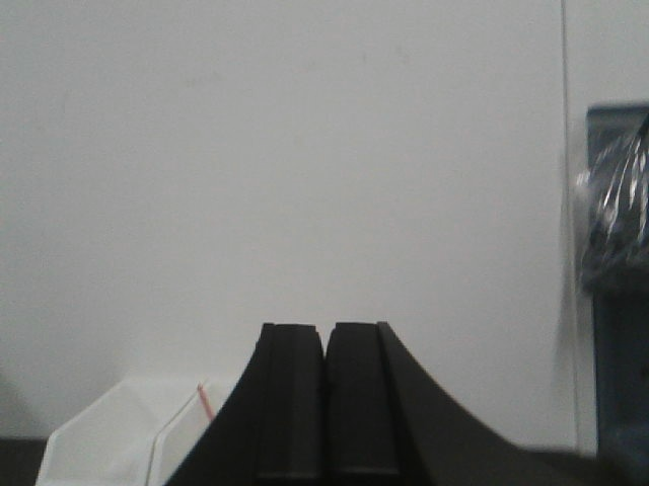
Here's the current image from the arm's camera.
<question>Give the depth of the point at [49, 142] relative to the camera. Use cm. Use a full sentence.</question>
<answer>Along the camera's viewing axis, the point at [49, 142] is 85.9 centimeters out.</answer>
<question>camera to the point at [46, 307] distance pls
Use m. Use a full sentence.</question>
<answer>The z-distance from the camera to the point at [46, 307] is 0.896 meters.</answer>
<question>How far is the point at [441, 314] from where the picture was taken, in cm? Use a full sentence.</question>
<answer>The camera sees the point at [441, 314] at a depth of 78.6 centimeters.</answer>
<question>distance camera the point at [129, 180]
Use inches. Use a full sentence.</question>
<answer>Relative to the camera, the point at [129, 180] sits at a depth of 33.2 inches.</answer>
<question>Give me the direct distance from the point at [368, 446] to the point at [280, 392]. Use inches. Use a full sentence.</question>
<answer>The estimated distance from the point at [280, 392] to the point at [368, 446] is 0.7 inches.</answer>
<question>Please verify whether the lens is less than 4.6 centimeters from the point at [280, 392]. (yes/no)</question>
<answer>No.</answer>
